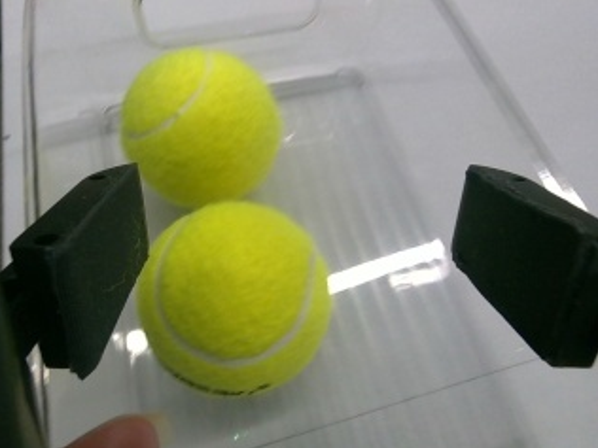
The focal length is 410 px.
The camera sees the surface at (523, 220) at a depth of 9 cm.
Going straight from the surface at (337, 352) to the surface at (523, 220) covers 11 cm.
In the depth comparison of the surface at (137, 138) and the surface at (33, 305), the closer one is the surface at (33, 305).
